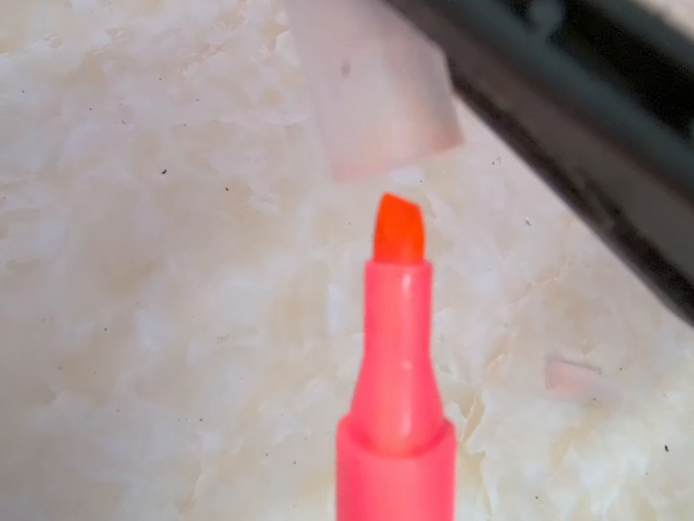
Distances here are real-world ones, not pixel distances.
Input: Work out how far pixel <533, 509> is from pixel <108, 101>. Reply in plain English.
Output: The actual distance between pixel <533, 509> and pixel <108, 101> is close to 0.278 meters.
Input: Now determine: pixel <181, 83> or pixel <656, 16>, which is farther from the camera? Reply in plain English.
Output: Of pixel <181, 83> and pixel <656, 16>, the one farther from the camera is pixel <181, 83>.
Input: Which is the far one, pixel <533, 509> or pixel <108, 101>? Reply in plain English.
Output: Of the pair pixel <533, 509> and pixel <108, 101>, the one farther out is pixel <108, 101>.
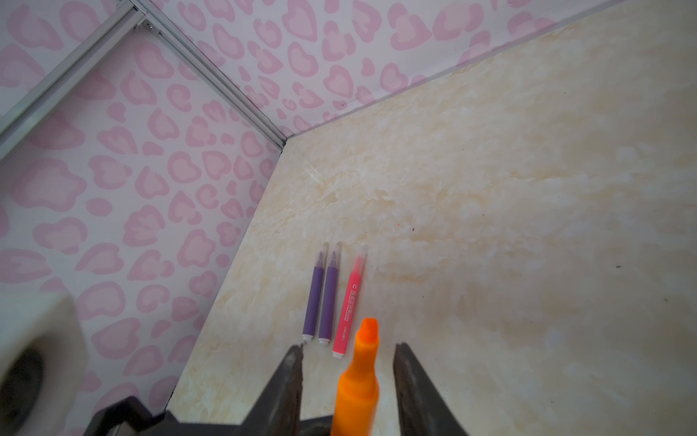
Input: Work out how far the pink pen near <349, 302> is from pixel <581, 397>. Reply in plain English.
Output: The actual distance between the pink pen near <349, 302> and pixel <581, 397> is close to 0.220 meters.
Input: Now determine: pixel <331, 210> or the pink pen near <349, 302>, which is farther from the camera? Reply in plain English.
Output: Of pixel <331, 210> and the pink pen near <349, 302>, the one farther from the camera is pixel <331, 210>.
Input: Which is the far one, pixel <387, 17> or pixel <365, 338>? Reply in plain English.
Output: Of the pair pixel <387, 17> and pixel <365, 338>, the one farther out is pixel <387, 17>.
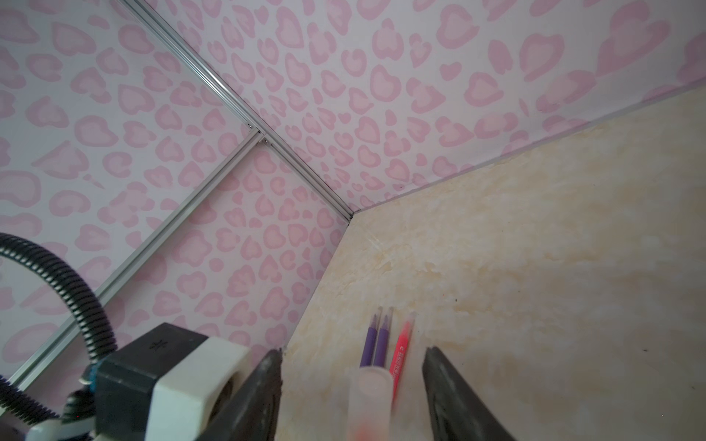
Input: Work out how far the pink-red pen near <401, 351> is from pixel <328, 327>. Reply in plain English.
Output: The actual distance between the pink-red pen near <401, 351> and pixel <328, 327> is close to 0.230 meters.
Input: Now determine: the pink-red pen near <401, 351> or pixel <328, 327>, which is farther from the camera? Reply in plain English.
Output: Of the pink-red pen near <401, 351> and pixel <328, 327>, the one farther from the camera is pixel <328, 327>.
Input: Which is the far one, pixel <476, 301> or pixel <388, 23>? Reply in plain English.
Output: Of the pair pixel <476, 301> and pixel <388, 23>, the one farther out is pixel <388, 23>.
